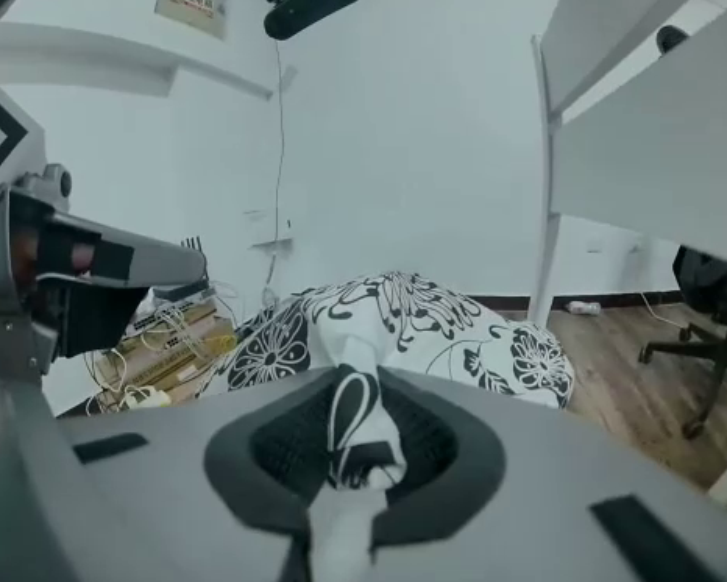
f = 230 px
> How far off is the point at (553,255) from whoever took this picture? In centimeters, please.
25.8 cm or so.
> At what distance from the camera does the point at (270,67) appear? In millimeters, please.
The point at (270,67) sits about 979 mm away.
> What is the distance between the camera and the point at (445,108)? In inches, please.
Depth: 35.9 in.
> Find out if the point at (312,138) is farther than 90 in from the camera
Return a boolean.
False
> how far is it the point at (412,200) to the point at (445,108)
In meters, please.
Estimated: 0.503 m.
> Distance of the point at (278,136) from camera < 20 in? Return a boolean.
False
